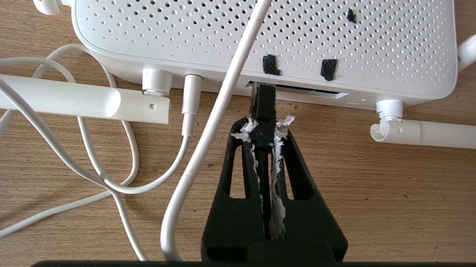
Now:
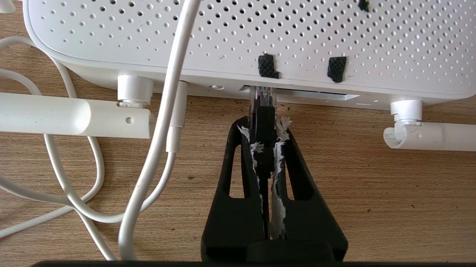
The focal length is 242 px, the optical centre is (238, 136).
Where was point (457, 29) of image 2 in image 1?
[430, 40]
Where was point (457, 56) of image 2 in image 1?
[431, 62]
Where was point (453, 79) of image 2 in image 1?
[431, 81]
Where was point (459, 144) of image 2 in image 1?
[438, 138]
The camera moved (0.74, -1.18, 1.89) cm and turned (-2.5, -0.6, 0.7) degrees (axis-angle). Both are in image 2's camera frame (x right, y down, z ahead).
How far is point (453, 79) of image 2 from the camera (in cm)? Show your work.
Match in image 1: (431, 81)
Lens distortion: small
Corrected for the turn = (431, 81) rotated by (2.5, 0.6, -0.7) degrees = (437, 67)
Parallax in x = 437 − 453 = -16 px
Pixels from centre = 437 − 238 = 199 px
Depth = (focal length × move right − pixels from centre × move ahead) / parallax = (242 × 0.74 − 199 × 1.89) / (-16) = (179.08 − 376.11) / (-16) = -197.03 / (-16) = 12.3 cm
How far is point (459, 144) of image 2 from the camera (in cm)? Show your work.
Match in image 1: (438, 138)
Lens distortion: small
Corrected for the turn = (438, 138) rotated by (2.5, 0.6, -0.7) degrees = (442, 125)
Parallax in y = 125 − 144 = -19 px
Pixels from centre = 125 − 136 = -11 px
Depth = (focal length × move down − pixels from centre × move ahead) / parallax = (242 × (-1.18) − (-11) × 1.89) / (-19) = (-285.56 − (-20.79)) / (-19) = -264.77 / (-19) = 13.9 cm
